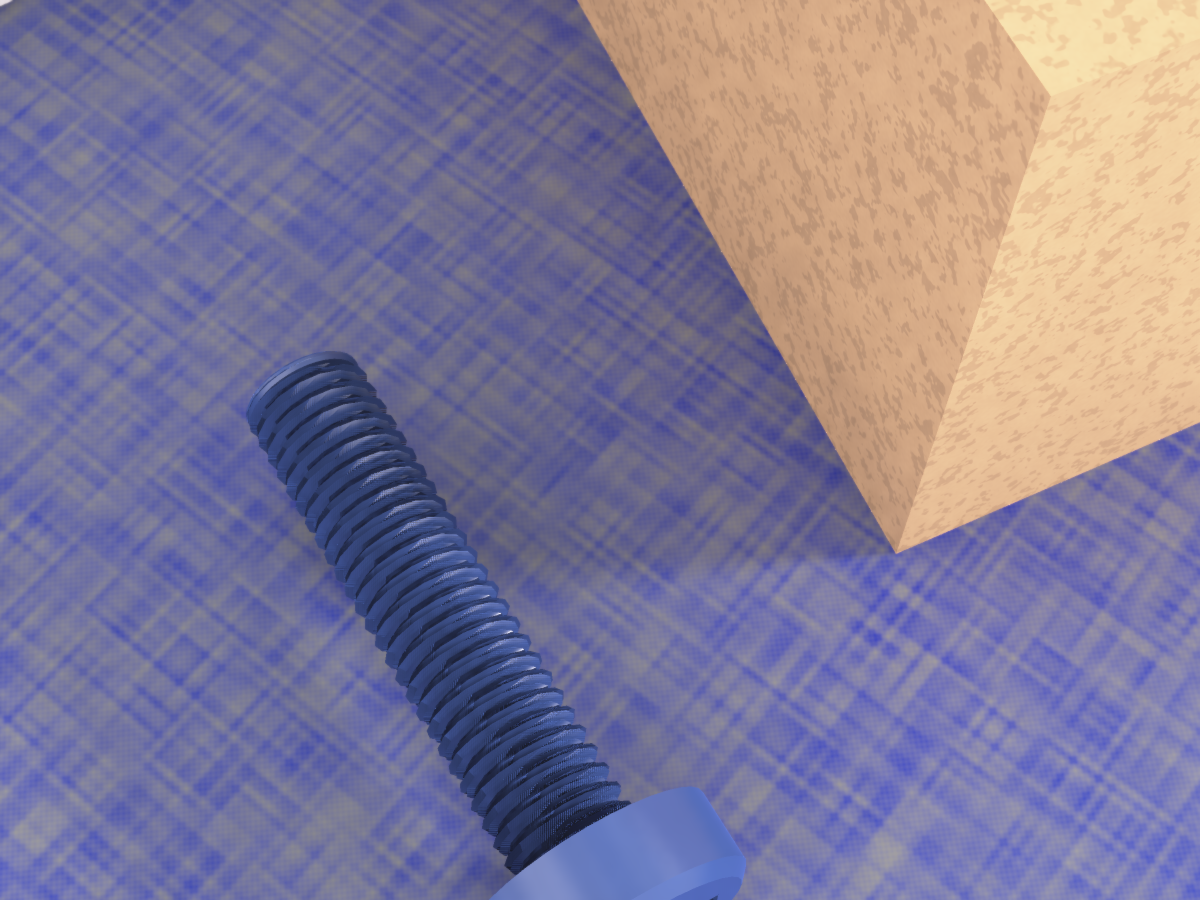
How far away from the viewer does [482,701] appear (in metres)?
0.28

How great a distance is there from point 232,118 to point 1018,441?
152mm

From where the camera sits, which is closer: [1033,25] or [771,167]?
[1033,25]

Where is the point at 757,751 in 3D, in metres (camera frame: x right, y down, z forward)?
(0.024, 0.046, 0.308)

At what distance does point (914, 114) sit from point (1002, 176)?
0.02 metres

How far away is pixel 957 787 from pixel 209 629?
118 mm

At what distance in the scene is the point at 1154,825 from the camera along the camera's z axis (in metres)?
0.30

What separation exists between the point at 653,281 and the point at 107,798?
123mm

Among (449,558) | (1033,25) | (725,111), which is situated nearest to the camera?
(1033,25)

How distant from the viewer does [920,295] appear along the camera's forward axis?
272 mm

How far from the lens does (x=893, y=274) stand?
278 millimetres

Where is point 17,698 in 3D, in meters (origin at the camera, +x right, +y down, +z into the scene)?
(-0.089, 0.038, 0.311)

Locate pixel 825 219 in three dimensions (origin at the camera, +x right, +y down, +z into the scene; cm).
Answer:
(3.3, -3.4, 29.5)

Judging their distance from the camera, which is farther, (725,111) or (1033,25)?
(725,111)

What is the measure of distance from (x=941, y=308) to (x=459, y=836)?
107 millimetres

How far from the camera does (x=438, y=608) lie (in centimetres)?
28.8

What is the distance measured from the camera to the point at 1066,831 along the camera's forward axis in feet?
0.99

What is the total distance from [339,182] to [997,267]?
0.475 feet

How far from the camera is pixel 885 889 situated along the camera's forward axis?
0.30 metres

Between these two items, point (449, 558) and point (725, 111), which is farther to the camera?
point (725, 111)

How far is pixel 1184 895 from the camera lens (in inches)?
11.75

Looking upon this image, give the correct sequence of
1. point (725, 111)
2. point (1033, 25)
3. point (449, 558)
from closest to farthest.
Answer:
1. point (1033, 25)
2. point (449, 558)
3. point (725, 111)

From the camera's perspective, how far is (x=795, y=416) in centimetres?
33.4
